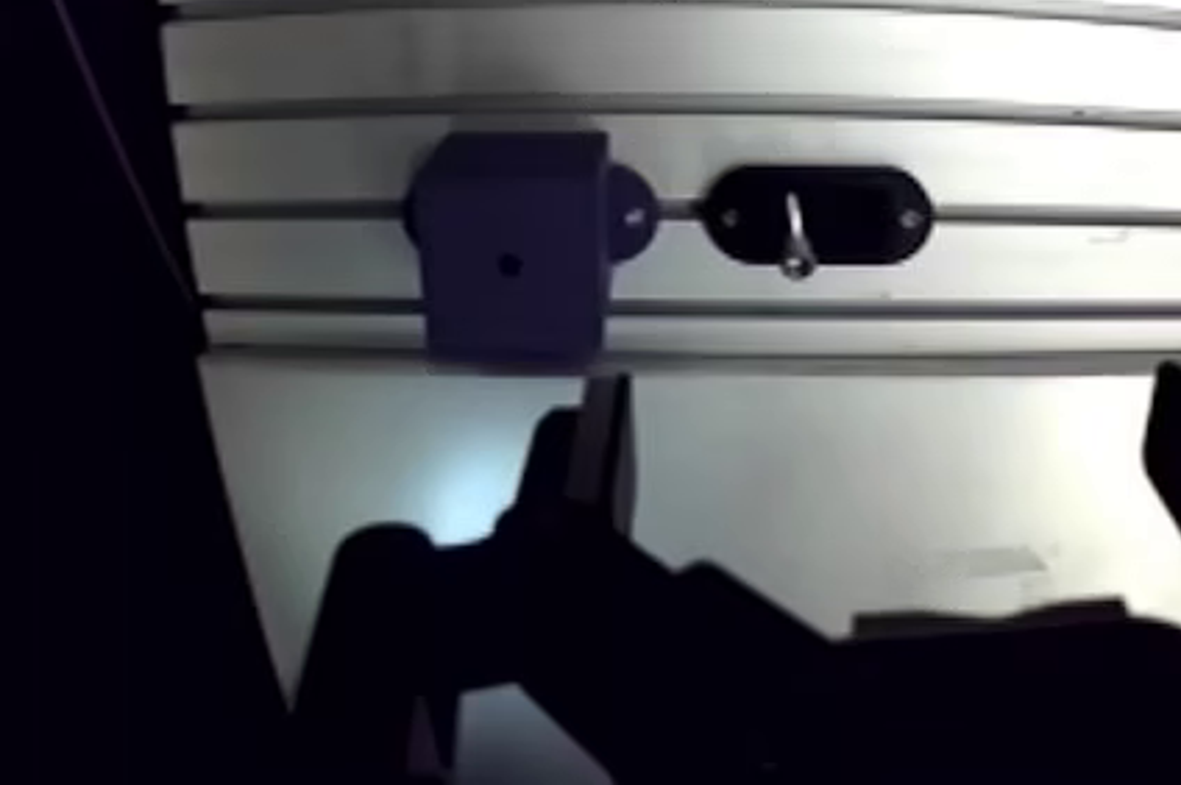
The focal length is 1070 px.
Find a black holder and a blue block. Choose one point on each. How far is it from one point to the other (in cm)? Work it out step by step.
Black holder: pixel (884, 212), depth ~ 47.8 cm
Blue block: pixel (513, 282), depth ~ 43.1 cm
Gap across the image ~ 16.1 cm
Depth gap = 47.8 - 43.1 = 4.7 cm
Total distance = sqrt(gap across the image**2 + depth gap**2) = sqrt(16.1**2 + 4.7**2) = 16.8 cm
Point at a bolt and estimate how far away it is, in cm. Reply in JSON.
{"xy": [800, 240], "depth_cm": 45.4}
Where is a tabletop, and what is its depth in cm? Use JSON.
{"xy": [926, 15], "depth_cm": 46.0}
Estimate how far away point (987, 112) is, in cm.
48.3
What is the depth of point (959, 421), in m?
0.526
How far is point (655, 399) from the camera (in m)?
0.519
